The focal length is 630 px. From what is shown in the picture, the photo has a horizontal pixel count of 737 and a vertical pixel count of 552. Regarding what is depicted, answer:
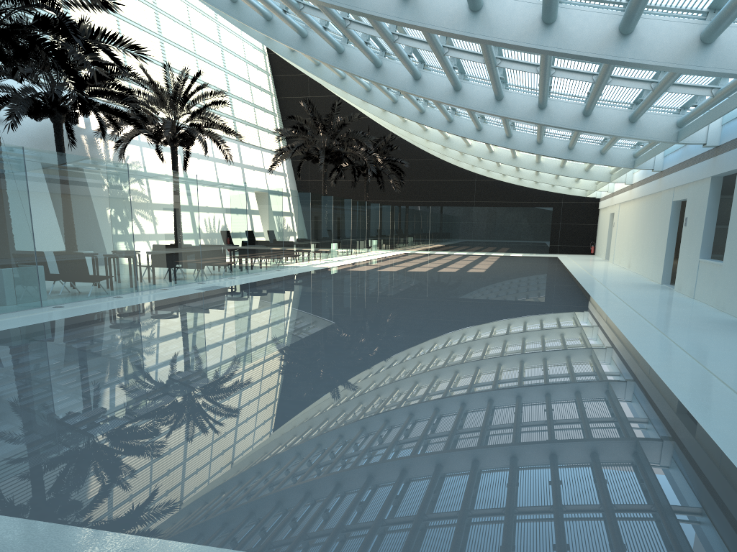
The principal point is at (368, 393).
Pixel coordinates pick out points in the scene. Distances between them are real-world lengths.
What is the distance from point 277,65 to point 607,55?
118ft

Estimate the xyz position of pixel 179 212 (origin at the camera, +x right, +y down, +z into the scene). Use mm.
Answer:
(-4512, -4310, 14987)

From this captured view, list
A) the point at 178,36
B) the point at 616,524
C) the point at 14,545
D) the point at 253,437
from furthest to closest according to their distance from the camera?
1. the point at 178,36
2. the point at 253,437
3. the point at 616,524
4. the point at 14,545

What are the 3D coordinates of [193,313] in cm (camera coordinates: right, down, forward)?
(-306, -139, 1096)

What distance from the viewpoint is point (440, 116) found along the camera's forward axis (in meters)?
19.9

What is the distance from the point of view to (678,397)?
5947 mm

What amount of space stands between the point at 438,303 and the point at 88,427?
357 inches

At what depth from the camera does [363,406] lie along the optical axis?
5478mm

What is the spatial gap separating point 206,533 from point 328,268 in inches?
796

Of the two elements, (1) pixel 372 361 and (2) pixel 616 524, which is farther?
(1) pixel 372 361

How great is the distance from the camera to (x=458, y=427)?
16.2 feet

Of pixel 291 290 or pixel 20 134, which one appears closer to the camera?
pixel 291 290

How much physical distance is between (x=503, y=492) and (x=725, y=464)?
1699 mm

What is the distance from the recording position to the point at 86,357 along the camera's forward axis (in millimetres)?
7250

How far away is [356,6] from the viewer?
852cm

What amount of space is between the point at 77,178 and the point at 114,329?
4.21m

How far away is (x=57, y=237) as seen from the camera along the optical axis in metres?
11.2

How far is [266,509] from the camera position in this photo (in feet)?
11.4

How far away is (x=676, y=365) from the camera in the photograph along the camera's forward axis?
23.9 feet

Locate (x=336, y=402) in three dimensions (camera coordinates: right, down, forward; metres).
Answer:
(-0.28, 0.09, 5.57)

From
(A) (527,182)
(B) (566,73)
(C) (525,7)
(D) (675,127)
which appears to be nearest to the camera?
(C) (525,7)

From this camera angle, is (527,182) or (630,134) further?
(527,182)

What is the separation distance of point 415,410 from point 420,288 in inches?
431
